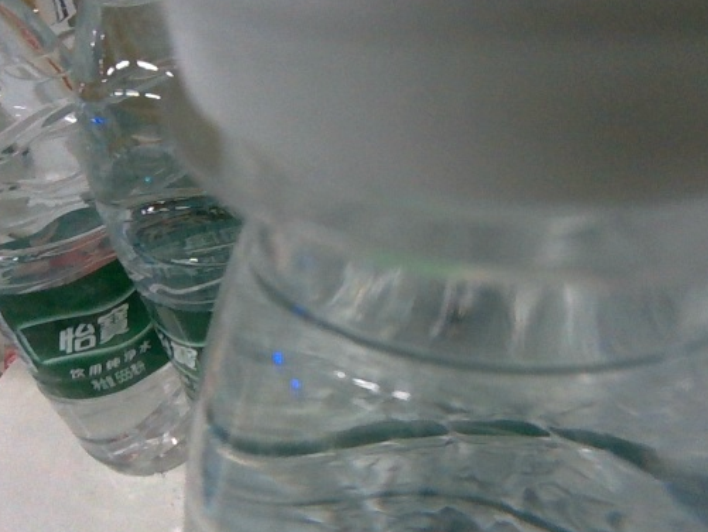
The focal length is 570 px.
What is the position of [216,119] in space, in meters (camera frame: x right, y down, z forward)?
(-0.046, -0.049, 0.189)

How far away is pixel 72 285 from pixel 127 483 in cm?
11.6

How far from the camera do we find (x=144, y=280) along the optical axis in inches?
6.69

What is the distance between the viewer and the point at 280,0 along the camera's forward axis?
0.775 ft

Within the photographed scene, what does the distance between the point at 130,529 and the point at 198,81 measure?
0.185m

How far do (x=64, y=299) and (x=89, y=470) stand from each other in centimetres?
11.8

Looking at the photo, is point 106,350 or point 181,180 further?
point 106,350

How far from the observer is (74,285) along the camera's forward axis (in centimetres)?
18.6

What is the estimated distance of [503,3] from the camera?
0.698 ft

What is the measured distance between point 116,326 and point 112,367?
1.8 centimetres

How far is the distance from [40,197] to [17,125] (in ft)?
0.071

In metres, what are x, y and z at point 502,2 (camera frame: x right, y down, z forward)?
(0.057, -0.101, 0.213)

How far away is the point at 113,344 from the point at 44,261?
1.58 inches

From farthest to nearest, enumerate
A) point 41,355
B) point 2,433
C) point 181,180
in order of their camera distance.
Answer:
point 2,433
point 41,355
point 181,180

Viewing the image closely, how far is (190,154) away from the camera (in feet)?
0.537

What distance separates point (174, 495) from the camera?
24.8cm

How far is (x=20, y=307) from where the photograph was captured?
0.187m

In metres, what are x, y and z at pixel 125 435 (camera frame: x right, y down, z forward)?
(-0.095, 0.071, 0.237)

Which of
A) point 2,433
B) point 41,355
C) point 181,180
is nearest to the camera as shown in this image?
point 181,180

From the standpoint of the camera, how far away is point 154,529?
0.237m

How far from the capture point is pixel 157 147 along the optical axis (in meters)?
0.149

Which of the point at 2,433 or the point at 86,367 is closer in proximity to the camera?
the point at 86,367
